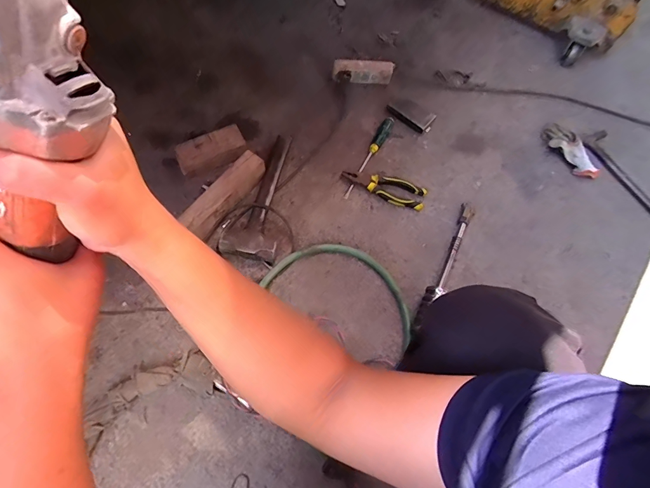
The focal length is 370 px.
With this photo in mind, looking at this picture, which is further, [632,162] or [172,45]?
[172,45]

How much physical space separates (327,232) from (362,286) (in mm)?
140

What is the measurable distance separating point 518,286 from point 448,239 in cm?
16.7

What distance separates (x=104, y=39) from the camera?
1.05 m

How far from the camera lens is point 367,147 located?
89.0 cm

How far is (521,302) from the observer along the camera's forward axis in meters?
0.37

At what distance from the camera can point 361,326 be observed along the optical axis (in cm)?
74.1

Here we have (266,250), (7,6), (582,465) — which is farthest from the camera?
(266,250)

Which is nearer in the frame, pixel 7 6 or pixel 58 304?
pixel 7 6

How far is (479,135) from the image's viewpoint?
3.075 ft

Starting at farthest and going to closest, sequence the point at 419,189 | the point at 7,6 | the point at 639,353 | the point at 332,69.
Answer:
the point at 639,353, the point at 332,69, the point at 419,189, the point at 7,6

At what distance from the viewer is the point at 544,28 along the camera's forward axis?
105.3 cm

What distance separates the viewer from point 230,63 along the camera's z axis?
38.23 inches

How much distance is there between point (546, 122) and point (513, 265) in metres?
0.41

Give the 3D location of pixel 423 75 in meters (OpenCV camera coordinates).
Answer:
(0.261, -0.445, 0.976)

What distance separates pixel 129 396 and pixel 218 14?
0.98m

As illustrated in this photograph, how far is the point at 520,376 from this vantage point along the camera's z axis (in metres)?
0.29

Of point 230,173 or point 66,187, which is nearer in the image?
point 66,187

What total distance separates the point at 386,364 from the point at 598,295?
18.80 inches

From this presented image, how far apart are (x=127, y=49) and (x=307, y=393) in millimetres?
1104

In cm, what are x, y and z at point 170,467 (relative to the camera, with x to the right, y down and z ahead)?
(-26.1, 37.8, 62.3)

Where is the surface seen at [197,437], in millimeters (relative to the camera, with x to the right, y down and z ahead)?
(-222, 337, 645)

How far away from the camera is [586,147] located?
34.96 inches
